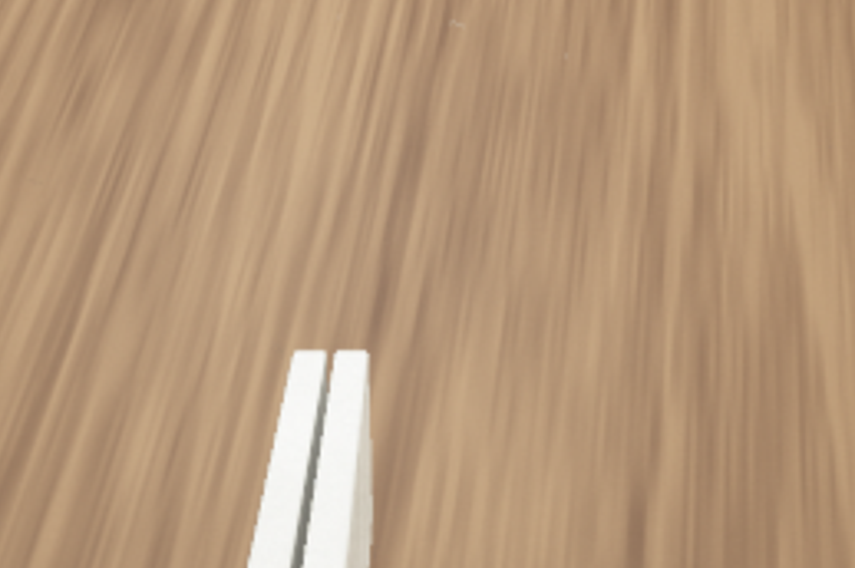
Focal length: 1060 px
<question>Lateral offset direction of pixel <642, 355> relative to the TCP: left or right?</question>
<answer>Right.</answer>
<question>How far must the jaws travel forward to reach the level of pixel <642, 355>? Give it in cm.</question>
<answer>20.7 centimeters.</answer>
